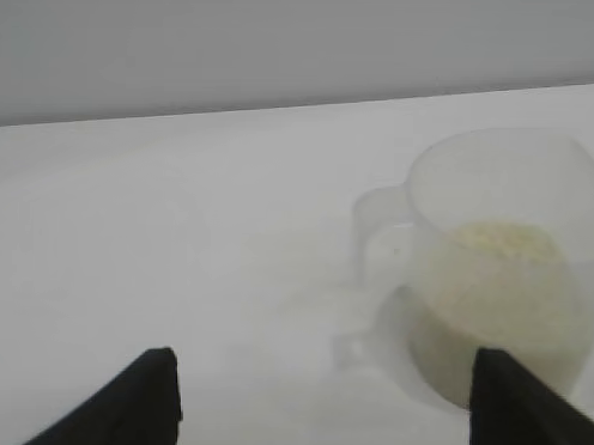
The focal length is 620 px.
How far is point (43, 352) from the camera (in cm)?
24.9
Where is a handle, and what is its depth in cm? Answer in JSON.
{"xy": [382, 208], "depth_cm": 31.2}
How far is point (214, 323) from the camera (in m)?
0.26
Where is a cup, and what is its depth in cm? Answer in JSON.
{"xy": [526, 238], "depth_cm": 23.1}
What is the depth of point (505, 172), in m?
0.23
